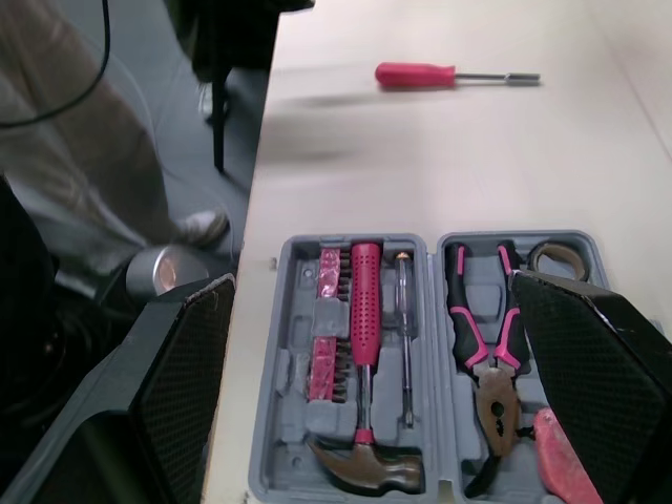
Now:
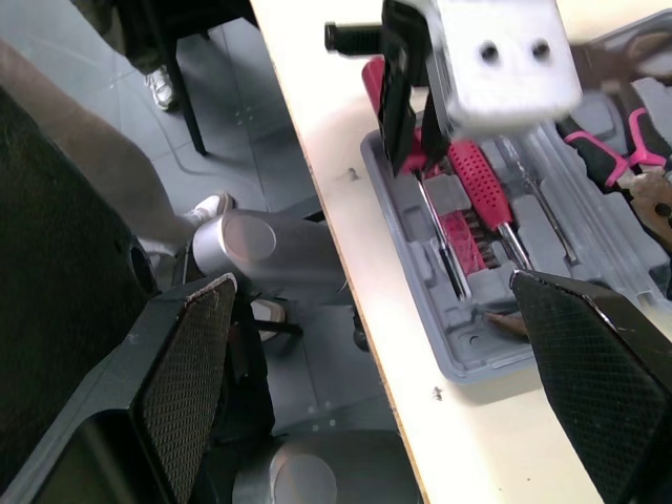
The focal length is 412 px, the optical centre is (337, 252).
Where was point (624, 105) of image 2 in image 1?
[510, 300]
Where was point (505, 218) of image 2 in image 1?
[369, 361]
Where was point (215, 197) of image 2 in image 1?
[212, 214]
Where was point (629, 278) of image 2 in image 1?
[440, 461]
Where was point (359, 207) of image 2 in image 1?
[263, 296]
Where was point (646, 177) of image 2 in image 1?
[497, 373]
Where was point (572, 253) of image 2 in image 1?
[410, 416]
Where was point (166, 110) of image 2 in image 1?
[205, 119]
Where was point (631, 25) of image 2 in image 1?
[544, 232]
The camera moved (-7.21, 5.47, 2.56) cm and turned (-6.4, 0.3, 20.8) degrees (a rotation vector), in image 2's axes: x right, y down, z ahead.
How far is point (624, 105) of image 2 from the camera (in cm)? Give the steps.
In image 1: (510, 300)
Lens distortion: small
With the camera's turn undone = (510, 300) rotated by (6.4, -0.3, -20.8) degrees = (505, 191)
Shift in x = 505 − 624 = -119 px
Pixels from centre = 505 − 337 = 168 px
Depth = (focal length × move right − pixels from centre × move ahead) ÷ shift = (412 × (-7.21) − 168 × 2.56) ÷ (-119) = (-2970.52 − 430.08) ÷ (-119) = -3400.6 ÷ (-119) = 28.6 cm
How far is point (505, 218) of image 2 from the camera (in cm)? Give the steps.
In image 1: (369, 361)
Lens distortion: small
With the camera's turn undone = (369, 361) rotated by (6.4, -0.3, -20.8) degrees = (394, 296)
Shift in x = 394 − 505 = -111 px
Pixels from centre = 394 − 337 = 57 px
Depth = (focal length × move right − pixels from centre × move ahead) ÷ shift = (412 × (-7.21) − 57 × 2.56) ÷ (-111) = (-2970.52 − 145.92) ÷ (-111) = -3116.44 ÷ (-111) = 28.1 cm
